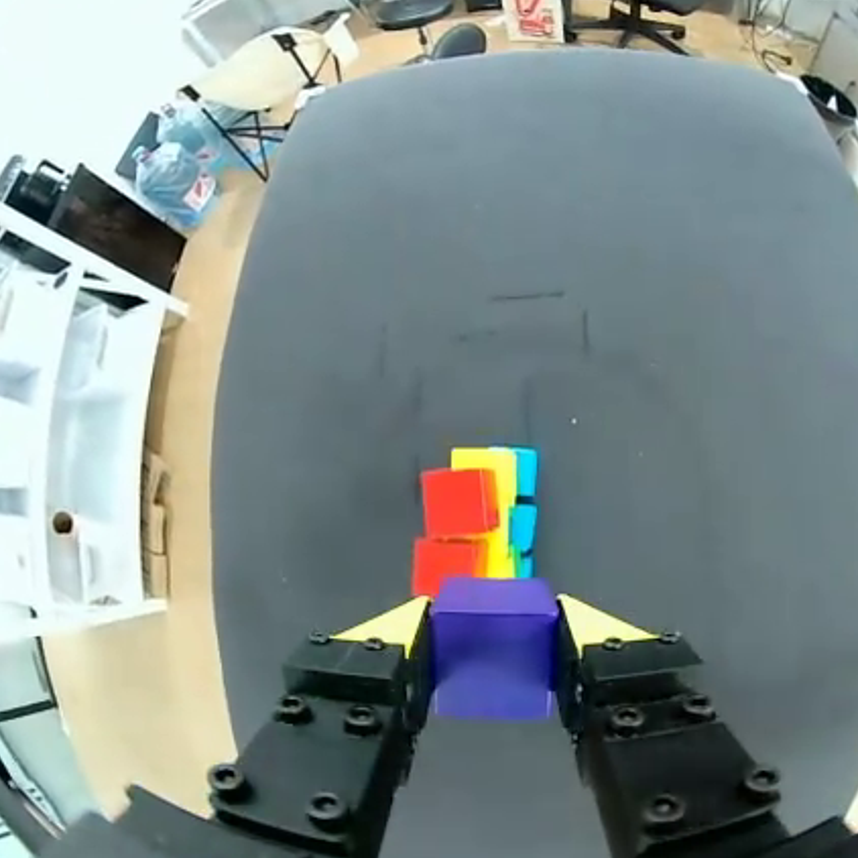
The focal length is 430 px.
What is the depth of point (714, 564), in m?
0.28
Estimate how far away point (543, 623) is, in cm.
9.7
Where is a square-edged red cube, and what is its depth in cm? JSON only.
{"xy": [460, 507], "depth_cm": 19.1}
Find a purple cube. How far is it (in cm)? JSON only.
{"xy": [493, 625], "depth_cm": 9.7}
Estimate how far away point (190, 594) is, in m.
1.13
